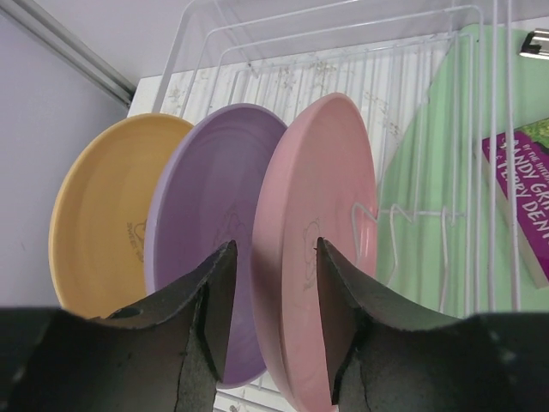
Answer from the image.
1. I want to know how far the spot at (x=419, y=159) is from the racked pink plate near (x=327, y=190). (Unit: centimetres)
The distance is about 16.4 centimetres.
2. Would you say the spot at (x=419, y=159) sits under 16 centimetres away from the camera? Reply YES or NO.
NO
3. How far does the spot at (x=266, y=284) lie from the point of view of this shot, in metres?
0.136 metres or so.
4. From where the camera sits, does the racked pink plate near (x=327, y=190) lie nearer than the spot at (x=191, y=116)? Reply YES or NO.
YES
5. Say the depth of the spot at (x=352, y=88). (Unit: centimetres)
About 39.0 centimetres.
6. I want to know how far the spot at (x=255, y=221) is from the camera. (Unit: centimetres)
The spot at (x=255, y=221) sits about 14.3 centimetres away.
